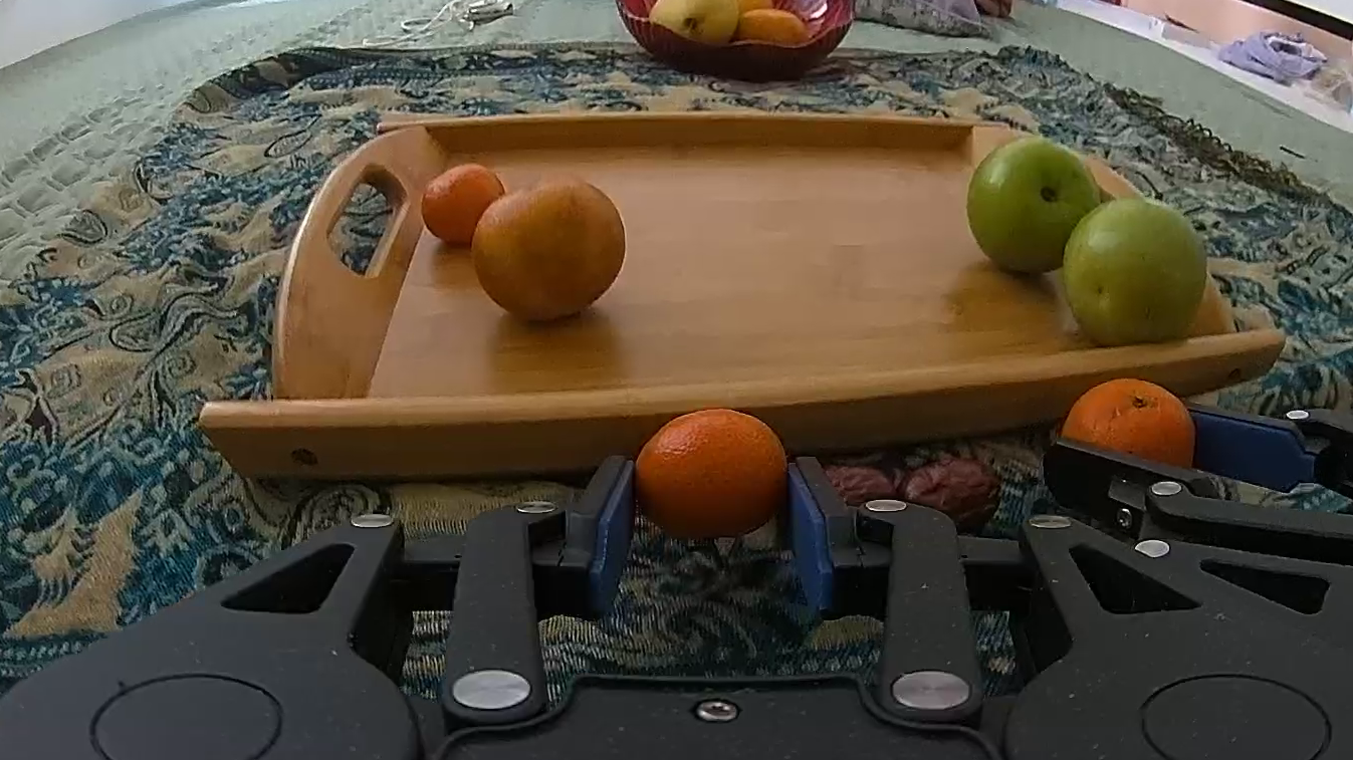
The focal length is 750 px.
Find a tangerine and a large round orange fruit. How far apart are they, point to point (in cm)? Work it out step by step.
Tangerine: at (1134, 418), depth ≈ 17.8 cm
Large round orange fruit: at (710, 476), depth ≈ 14.3 cm
Offset across the image ≈ 11.4 cm
Depth offset = 17.8 - 14.3 = 3.5 cm
Distance = √(offset across the image² + depth offset²) = √(11.4² + 3.5²) = 11.9 cm
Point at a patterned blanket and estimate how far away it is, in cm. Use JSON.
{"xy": [79, 371], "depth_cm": 21.1}
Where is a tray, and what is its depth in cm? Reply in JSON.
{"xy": [806, 277], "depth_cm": 29.3}
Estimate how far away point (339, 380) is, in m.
0.208
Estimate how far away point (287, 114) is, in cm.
47.7
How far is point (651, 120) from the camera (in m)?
0.405
